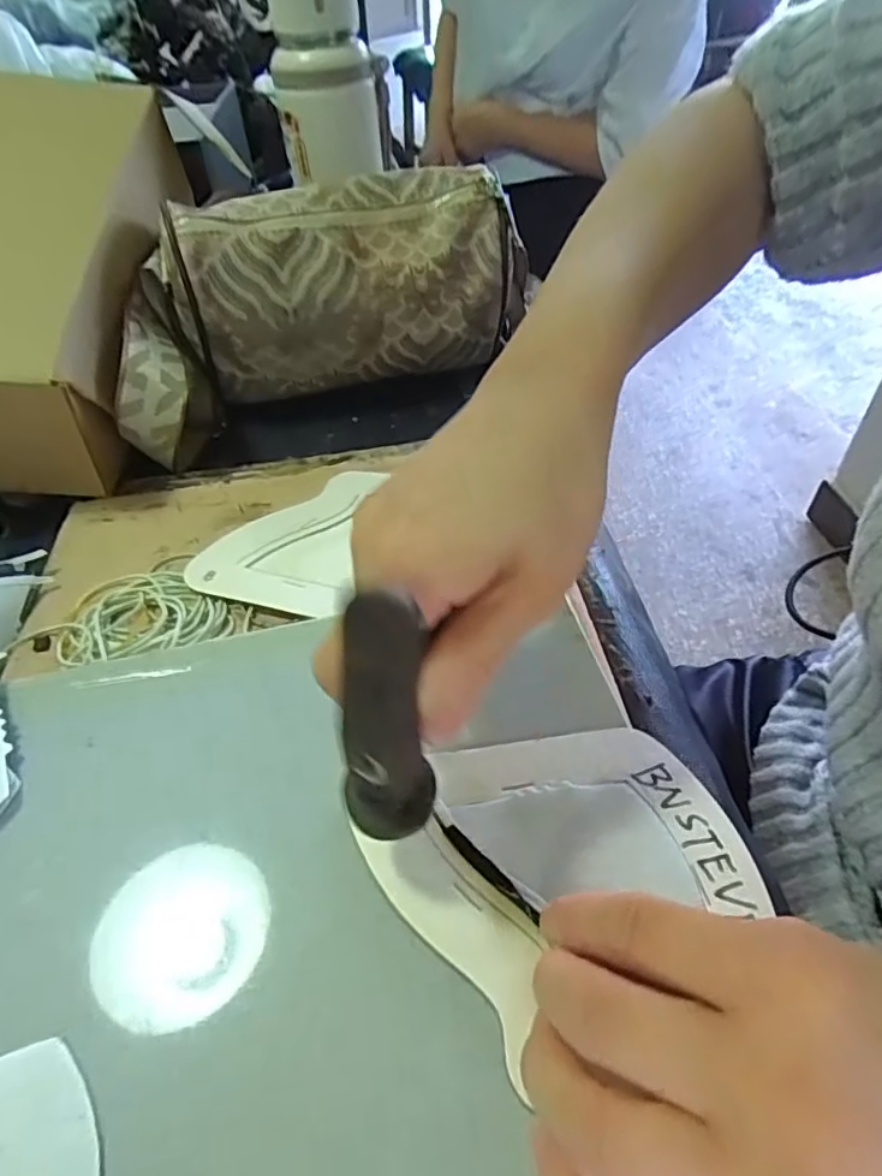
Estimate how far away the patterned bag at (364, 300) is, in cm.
47.1
